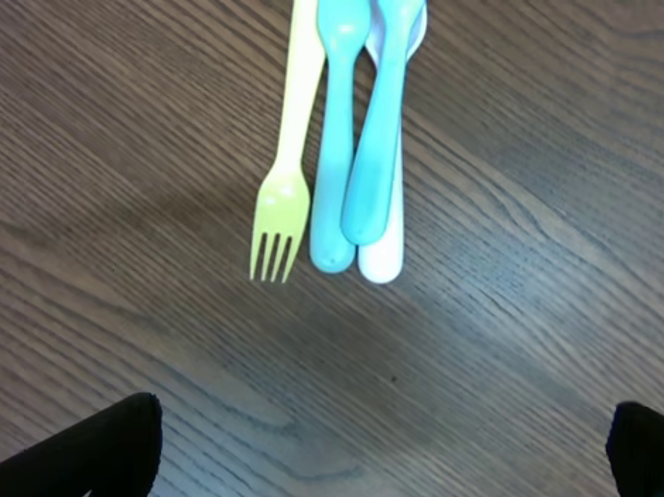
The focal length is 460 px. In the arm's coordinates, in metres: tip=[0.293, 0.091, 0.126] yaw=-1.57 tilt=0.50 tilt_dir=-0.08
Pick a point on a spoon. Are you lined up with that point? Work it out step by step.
Spoon: at (379, 254)
Going straight down, the gripper lands at: (374, 334)
Error right in the image ≈ 0.001 m
Error up in the image ≈ 0.040 m
Image right, in the arm's axes = (cos(yaw), sin(yaw)) = (cos(-1.57), sin(-1.57)) = (0.001, -1.000)
Image up, in the arm's axes = (-sin(yaw), cos(yaw)) = (1.000, 0.001)
Move = error right × image right + error up × image up = 0.001 × (0.001, -1.000) + 0.040 × (1.000, 0.001) = (0.040, -0.001) m
New position = tip + move = (0.293, 0.091) + (0.040, -0.001) = (0.333, 0.090) m
Length of the move = √(0.040² + (-0.001)²) = 0.040 m
Lined up (within 0.02 m)? 0.040 ≥ 0.02, so no
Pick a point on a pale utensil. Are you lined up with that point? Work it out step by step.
Pale utensil: at (281, 202)
Going straight down, the gripper lands at: (374, 334)
Error right in the image ≈ -0.046 m
Error up in the image ≈ 0.064 m
Image right, in the arm's axes = (cos(yaw), sin(yaw)) = (cos(-1.57), sin(-1.57)) = (0.001, -1.000)
Image up, in the arm's axes = (-sin(yaw), cos(yaw)) = (1.000, 0.001)
Move = error right × image right + error up × image up = -0.046 × (0.001, -1.000) + 0.064 × (1.000, 0.001) = (0.064, 0.046) m
New position = tip + move = (0.293, 0.091) + (0.064, 0.046) = (0.357, 0.137) m
Length of the move = √(0.064² + 0.046²) = 0.079 m
Lined up (within 0.02 m)? 0.079 ≥ 0.02, so no
